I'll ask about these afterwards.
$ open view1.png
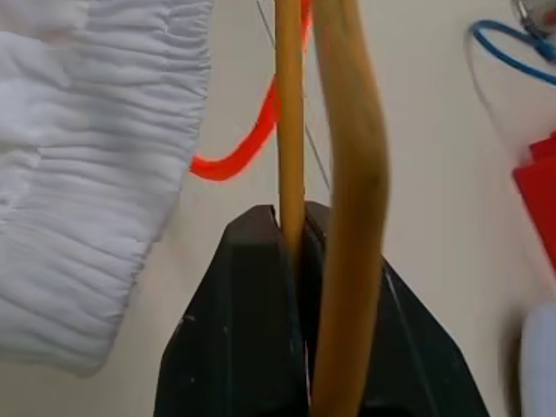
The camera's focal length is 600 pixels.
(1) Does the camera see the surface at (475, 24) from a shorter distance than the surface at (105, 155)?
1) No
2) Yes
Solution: 1)
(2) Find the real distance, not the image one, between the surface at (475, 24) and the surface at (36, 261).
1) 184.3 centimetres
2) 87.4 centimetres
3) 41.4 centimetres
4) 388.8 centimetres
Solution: 3)
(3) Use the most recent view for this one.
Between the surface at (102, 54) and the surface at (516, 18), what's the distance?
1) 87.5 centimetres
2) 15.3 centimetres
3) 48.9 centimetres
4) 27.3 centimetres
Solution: 3)
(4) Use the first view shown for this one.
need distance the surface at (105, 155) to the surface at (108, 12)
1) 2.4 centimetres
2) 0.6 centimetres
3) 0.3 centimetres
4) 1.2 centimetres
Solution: 1)
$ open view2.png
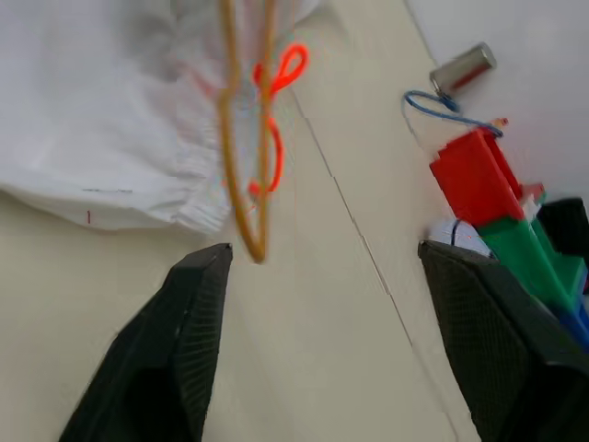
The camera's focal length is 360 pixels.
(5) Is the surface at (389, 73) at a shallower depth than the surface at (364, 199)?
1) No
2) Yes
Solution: 1)
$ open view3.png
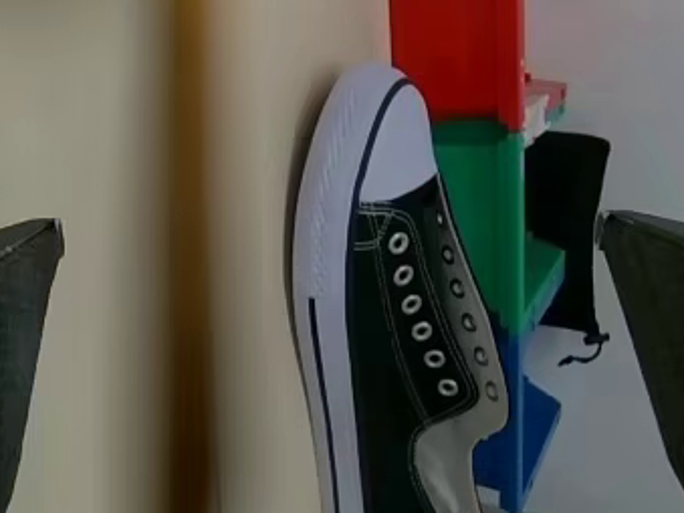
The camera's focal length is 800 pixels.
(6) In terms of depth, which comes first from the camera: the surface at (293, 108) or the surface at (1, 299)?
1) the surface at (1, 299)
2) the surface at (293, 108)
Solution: 1)
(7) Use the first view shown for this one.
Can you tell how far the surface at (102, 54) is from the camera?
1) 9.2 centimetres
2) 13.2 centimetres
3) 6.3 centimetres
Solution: 1)
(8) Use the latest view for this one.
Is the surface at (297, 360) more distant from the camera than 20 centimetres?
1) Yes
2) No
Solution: 1)
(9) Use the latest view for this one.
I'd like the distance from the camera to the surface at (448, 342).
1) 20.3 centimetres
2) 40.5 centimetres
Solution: 2)
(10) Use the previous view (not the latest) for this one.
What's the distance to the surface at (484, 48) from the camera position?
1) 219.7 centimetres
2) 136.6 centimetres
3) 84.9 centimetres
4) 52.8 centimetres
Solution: 4)
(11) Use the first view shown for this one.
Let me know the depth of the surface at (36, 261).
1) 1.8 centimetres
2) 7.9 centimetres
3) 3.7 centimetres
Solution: 2)
